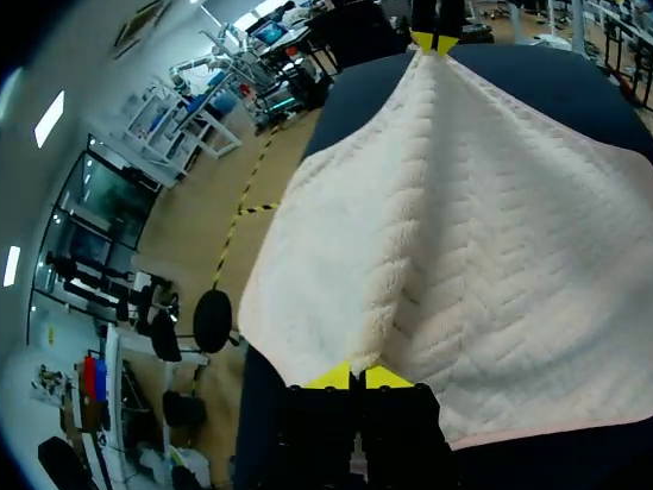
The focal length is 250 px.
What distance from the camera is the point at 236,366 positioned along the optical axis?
51.31 inches

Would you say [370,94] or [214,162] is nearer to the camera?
[370,94]

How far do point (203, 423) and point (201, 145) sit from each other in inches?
112.56

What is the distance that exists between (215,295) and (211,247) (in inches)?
40.48

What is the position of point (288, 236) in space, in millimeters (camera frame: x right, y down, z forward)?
(-52, -12, 342)

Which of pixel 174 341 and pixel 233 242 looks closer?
pixel 174 341

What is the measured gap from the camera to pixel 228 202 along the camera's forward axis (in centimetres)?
211.4

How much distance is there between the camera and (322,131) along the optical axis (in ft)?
1.514

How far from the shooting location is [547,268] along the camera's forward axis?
14.3cm

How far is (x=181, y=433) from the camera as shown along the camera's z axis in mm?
1335

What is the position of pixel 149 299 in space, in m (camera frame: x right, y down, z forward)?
(-1.647, 0.447, 1.861)

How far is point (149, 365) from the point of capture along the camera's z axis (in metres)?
1.987

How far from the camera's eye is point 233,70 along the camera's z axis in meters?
1.955

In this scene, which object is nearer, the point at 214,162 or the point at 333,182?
the point at 333,182

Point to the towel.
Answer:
(475,244)

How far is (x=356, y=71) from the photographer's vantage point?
532mm

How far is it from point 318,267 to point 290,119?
91.98 inches

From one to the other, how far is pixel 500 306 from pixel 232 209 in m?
2.120
